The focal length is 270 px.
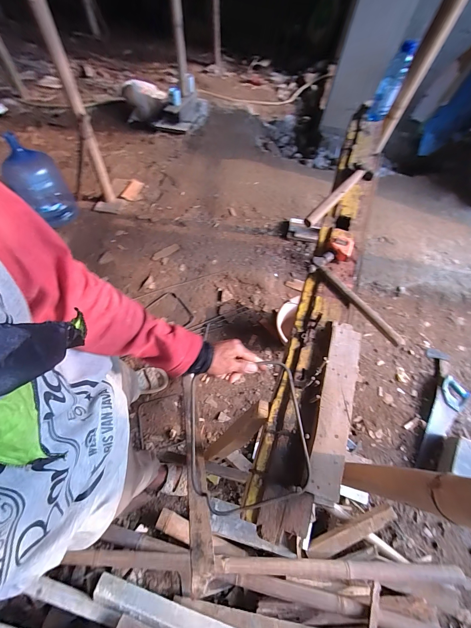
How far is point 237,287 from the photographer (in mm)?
1661

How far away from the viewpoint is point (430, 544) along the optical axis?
45.64 inches

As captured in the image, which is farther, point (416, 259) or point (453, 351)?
point (416, 259)

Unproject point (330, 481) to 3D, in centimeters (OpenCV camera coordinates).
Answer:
(16.0, 28.2, 46.1)

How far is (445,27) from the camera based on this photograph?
875mm

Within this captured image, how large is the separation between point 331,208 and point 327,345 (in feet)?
1.44

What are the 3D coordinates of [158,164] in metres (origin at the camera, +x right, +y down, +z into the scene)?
(-0.709, -1.366, 2.507)

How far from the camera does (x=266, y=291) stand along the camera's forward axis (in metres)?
1.64

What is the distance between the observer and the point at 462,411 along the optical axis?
1420 millimetres

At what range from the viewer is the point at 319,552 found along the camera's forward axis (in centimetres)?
105.0

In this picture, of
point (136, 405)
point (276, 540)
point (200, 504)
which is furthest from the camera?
point (136, 405)

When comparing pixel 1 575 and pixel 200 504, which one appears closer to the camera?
pixel 1 575

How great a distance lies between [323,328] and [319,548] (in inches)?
38.69

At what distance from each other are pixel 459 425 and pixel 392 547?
2.243ft

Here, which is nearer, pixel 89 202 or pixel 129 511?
pixel 129 511

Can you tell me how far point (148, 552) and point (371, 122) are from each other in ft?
5.95

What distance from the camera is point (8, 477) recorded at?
0.22 meters

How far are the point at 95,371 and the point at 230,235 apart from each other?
5.396 ft

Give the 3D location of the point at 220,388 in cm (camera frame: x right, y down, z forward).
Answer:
(-7.5, 38.3, 140.4)

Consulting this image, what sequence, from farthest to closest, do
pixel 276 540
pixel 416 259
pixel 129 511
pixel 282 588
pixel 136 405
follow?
1. pixel 416 259
2. pixel 136 405
3. pixel 129 511
4. pixel 282 588
5. pixel 276 540

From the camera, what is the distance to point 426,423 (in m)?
1.39

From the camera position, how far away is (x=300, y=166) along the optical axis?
2379 millimetres

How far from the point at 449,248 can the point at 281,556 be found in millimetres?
2067
